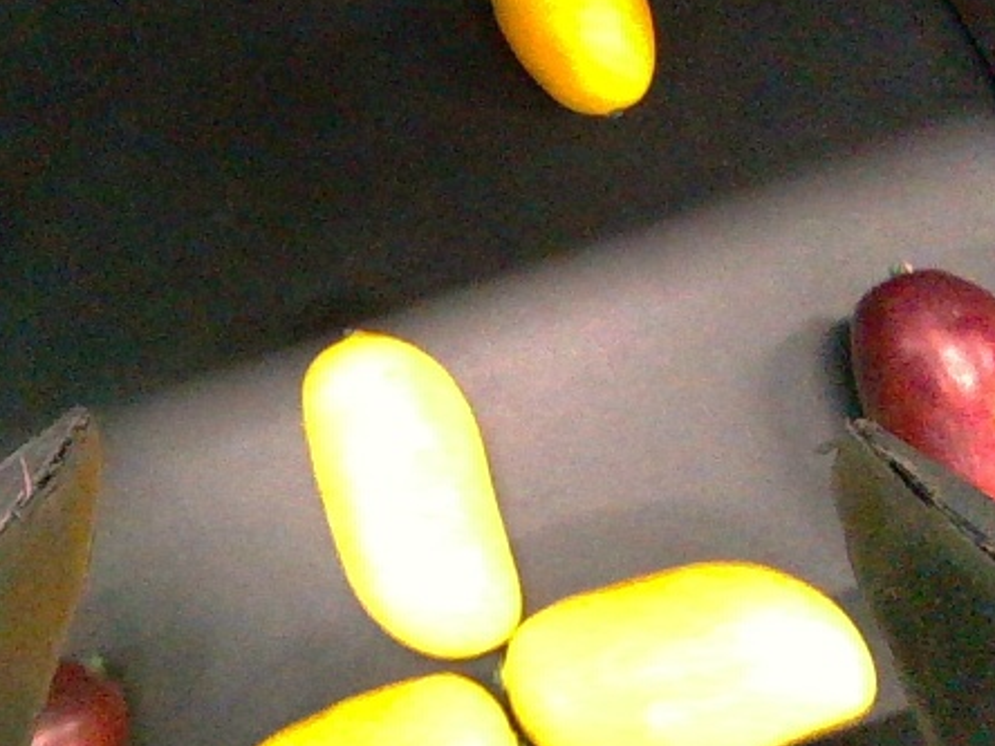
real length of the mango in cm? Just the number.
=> 11.3
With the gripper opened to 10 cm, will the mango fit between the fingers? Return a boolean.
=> True
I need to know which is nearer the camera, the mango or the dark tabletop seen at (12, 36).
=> mango
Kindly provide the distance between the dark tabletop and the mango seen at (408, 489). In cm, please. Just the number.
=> 28.1
